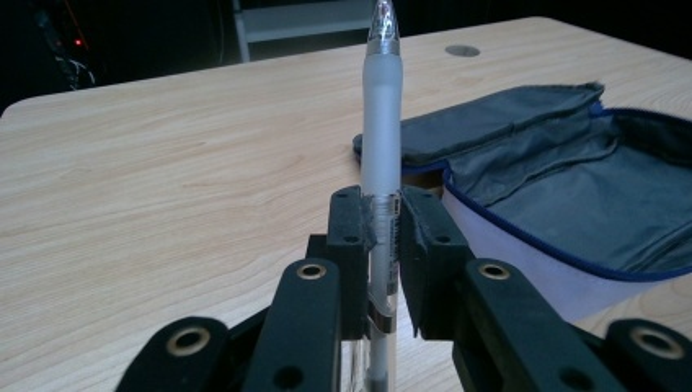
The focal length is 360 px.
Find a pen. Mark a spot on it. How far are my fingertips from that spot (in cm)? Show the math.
Where the fingertips would meet: pixel (376, 219), depth ≈ 11.4 cm
Pen: pixel (382, 72), depth ≈ 11.4 cm
Ahead = object depth − fingertip depth = 11.4 − 11.4 = 0.0 cm
Right of the fingertips ≈ 0.2 cm
Down from the fingertips ≈ -4.7 cm
Total distance = √(ahead² + right² + down²) = √(0.0² + 0.2² + (-4.7)²) = 4.7 cm
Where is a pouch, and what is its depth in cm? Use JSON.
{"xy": [565, 170], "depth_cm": 27.8}
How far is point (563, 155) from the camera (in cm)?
28.9
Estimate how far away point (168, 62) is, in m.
1.44
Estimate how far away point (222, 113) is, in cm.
36.4
